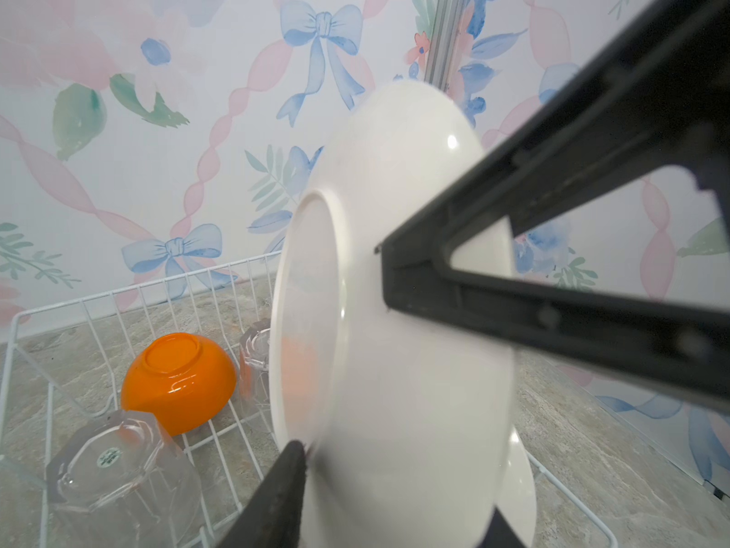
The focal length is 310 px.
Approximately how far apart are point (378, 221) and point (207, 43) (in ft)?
1.609

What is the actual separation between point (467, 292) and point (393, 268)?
1.8 centimetres

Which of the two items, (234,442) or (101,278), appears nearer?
(234,442)

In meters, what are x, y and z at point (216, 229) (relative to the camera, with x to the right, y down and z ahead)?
(-0.259, -0.072, 0.542)

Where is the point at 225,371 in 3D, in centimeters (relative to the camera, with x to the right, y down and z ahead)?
(-16.0, 10.5, 35.4)

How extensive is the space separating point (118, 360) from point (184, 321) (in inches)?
3.68

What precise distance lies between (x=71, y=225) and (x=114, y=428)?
0.335 m

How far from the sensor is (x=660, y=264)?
1.355ft

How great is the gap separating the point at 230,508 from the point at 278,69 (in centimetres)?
54.5

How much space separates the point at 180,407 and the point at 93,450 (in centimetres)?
9.7

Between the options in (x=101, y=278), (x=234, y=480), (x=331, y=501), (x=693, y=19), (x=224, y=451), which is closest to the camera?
(x=693, y=19)

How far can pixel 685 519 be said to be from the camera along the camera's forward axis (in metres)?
0.330

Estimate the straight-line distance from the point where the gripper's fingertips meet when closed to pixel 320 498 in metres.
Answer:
0.019

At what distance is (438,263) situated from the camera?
0.060 meters

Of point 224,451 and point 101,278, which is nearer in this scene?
point 224,451

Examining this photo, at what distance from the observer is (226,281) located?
0.589m

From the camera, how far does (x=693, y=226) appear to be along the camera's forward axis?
379mm

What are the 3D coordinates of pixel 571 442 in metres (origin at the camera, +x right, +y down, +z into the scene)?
(0.271, 0.206, 0.390)

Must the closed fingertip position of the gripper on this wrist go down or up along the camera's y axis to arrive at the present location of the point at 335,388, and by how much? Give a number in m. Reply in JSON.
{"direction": "up", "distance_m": 0.022}

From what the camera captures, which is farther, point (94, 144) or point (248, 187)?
point (248, 187)

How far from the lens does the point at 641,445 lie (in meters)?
0.397

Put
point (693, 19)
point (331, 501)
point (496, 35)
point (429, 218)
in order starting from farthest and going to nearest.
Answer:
point (496, 35)
point (331, 501)
point (429, 218)
point (693, 19)

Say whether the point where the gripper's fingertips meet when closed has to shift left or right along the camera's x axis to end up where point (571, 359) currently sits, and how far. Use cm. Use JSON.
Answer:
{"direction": "right", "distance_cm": 2.9}

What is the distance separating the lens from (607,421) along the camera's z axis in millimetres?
422

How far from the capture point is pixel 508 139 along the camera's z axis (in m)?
0.054

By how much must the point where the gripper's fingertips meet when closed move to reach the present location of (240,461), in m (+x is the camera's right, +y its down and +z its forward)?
(-0.135, 0.137, 0.236)

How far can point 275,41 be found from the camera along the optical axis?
469 mm
